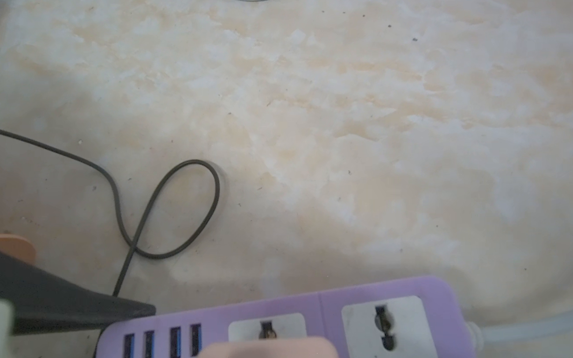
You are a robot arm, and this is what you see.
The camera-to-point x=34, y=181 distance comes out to 7.5 inches.
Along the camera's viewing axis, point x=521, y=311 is 5.5 inches out.
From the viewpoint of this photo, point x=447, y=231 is 6.2 inches away.
